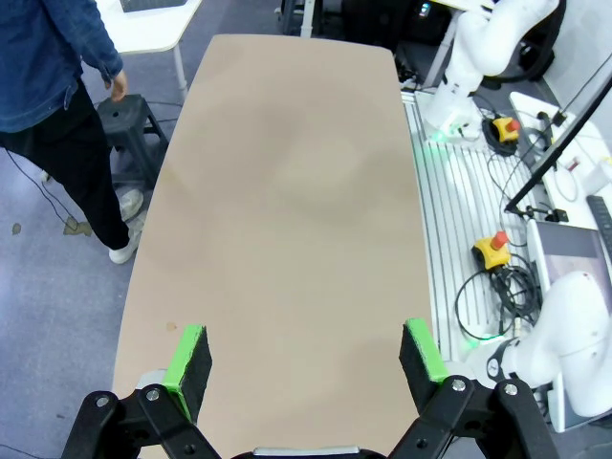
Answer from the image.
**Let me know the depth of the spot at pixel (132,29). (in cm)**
Looks like 102.2 cm.

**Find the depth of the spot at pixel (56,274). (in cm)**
Roughly 146.8 cm.

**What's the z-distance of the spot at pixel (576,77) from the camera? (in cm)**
About 212.2 cm.

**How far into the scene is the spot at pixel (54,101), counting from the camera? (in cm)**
It's about 70.2 cm away.

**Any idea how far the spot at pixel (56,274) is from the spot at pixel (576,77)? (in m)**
approx 4.042 m

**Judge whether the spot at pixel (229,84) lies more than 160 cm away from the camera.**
No.

